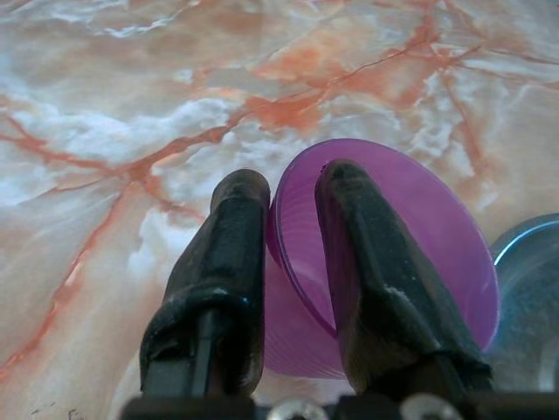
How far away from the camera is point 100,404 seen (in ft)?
0.491

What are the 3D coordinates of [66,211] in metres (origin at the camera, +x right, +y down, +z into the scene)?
(-0.126, 0.004, 0.211)

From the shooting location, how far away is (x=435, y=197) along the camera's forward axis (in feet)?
0.482

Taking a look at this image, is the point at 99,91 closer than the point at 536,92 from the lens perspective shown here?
Yes

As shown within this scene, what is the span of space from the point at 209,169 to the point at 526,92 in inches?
12.39

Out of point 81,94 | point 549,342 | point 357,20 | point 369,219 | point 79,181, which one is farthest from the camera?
point 357,20

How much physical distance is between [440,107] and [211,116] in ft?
0.653

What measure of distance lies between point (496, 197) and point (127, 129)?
27.0 cm

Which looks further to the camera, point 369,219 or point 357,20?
point 357,20

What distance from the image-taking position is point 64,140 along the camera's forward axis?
0.249m

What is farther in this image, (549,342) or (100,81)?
(100,81)

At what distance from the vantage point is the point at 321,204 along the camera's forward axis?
91 mm

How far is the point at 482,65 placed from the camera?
0.367 metres

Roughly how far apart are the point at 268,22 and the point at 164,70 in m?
0.144

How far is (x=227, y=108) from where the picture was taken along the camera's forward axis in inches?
11.24

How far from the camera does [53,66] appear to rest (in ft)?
1.007

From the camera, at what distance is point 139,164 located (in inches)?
9.43

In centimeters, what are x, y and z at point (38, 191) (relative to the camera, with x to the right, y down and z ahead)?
(-14.8, -0.8, 22.0)

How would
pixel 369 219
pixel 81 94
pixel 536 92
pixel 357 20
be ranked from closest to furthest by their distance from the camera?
1. pixel 369 219
2. pixel 81 94
3. pixel 536 92
4. pixel 357 20

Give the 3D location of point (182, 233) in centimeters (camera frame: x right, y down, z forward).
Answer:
(-5.5, 1.6, 20.7)

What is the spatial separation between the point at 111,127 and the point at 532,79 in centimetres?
39.9

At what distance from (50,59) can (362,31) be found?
31.3 cm

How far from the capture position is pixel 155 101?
0.286 m
